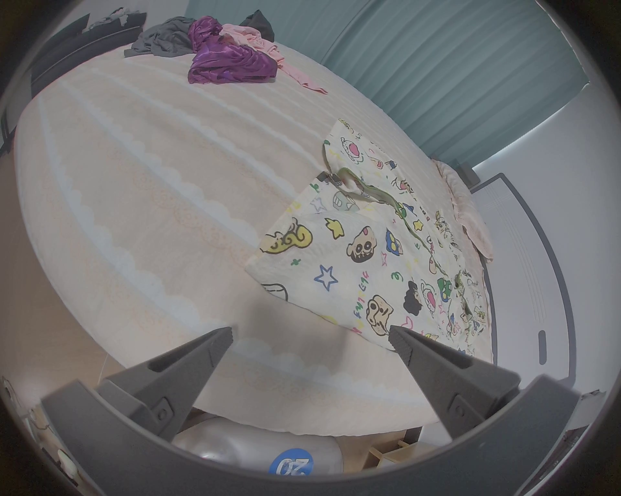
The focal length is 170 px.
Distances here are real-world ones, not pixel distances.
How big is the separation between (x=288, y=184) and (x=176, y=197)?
0.372ft

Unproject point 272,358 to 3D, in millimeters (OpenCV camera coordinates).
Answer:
(-27, 81, 108)

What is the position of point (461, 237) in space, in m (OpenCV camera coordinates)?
(0.643, -0.044, 0.556)

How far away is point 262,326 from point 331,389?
8.4cm

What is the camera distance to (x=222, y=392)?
0.08m

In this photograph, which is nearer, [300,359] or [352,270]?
[300,359]

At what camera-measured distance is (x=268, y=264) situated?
0.424 feet

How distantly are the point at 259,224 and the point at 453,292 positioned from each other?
41.4 centimetres

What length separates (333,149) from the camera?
0.761 feet

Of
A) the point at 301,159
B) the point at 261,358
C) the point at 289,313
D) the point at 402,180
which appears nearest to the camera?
the point at 261,358

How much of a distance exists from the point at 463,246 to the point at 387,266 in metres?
0.61

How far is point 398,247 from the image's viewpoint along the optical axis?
0.759ft

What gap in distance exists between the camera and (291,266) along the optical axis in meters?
0.13

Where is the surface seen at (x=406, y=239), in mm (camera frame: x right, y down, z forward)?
(156, -13, 247)

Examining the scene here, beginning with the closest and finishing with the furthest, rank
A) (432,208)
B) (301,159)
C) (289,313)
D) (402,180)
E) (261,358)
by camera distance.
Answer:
(261,358) < (289,313) < (301,159) < (402,180) < (432,208)

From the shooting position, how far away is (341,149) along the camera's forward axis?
0.27 meters

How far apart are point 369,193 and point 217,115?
237 mm

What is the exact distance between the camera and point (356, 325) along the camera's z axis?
14.9 cm

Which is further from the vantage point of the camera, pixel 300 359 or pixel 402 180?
pixel 402 180

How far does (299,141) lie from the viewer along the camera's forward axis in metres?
0.23

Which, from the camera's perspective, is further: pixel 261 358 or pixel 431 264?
pixel 431 264

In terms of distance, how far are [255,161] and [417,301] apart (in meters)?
0.28

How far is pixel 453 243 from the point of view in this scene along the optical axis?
0.42 metres
